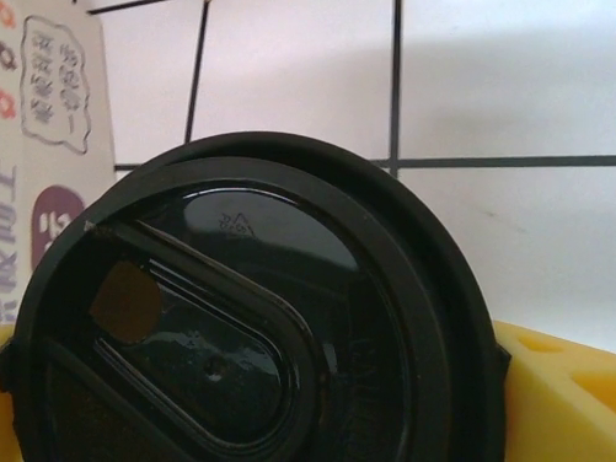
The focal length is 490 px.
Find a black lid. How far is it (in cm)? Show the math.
Pixel: (239, 316)
Edges: (25, 297), (482, 297)
Size in pixels = 482 − 25 = 457 px
Actual size ≈ 7.9 cm
Distance from the camera = focal length × actual size / size in pixels = 490 × 7.9 / 457 = 8.5 cm
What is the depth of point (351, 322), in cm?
7.5
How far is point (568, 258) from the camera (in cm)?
16.3
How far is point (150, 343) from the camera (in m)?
0.088
